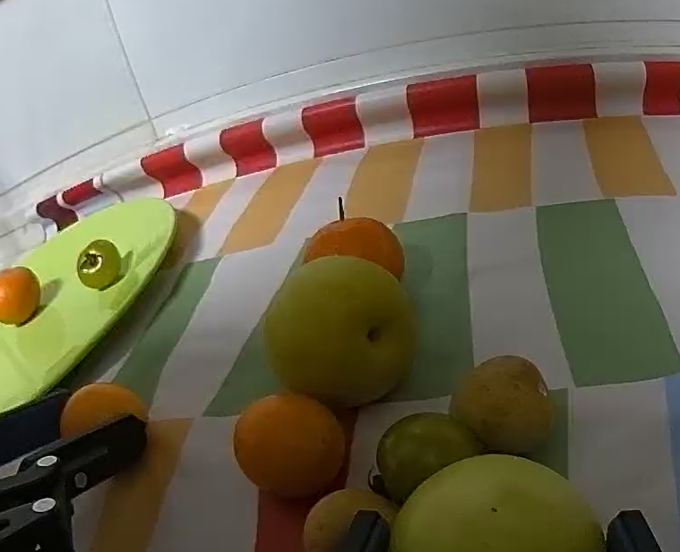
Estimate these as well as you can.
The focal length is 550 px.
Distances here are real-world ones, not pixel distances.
The Euclidean distance from the spot at pixel (226,488) to the spot at pixel (110,514) measures 5.3 centimeters.
The spot at pixel (169,133) lies at roughly 41.7 centimeters from the camera.
The distance between the lens and the spot at pixel (112,260) is 31.8 centimeters.
The depth of the spot at pixel (221,396) is 21.1 centimeters.
The vector from the spot at pixel (221,396) to the spot at pixel (169,133) has a length of 27.6 centimeters.
In this image, the depth of the spot at pixel (312,398) is roughly 16.1 centimeters.
